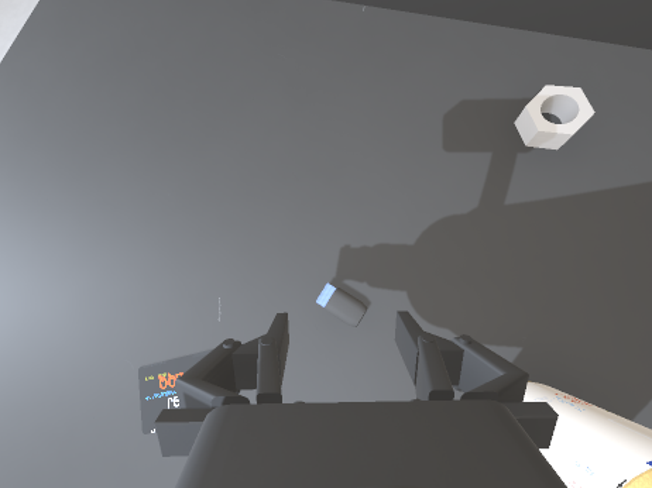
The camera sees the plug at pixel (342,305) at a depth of 22.0 centimetres.
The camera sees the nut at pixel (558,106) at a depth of 23.2 centimetres.
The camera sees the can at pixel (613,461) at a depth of 10.0 centimetres.
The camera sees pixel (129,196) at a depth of 29.9 centimetres.
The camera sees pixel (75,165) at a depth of 32.3 centimetres.
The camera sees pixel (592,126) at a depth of 23.3 centimetres.
